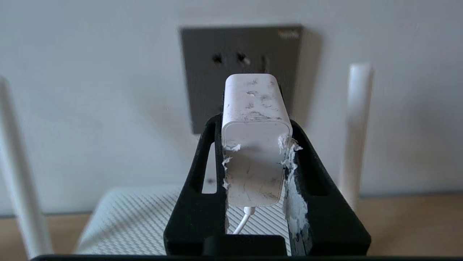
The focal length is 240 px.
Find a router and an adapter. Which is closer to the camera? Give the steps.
Router: pixel (144, 217), depth ≈ 23.7 cm
Adapter: pixel (254, 123), depth ≈ 9.6 cm
Compare the depths: 9.6 < 23.7
Closer to the camera: adapter
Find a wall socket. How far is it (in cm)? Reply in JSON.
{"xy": [203, 90], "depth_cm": 19.3}
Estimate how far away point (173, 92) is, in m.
0.205
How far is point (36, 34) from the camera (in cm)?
17.7
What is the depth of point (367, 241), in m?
0.067
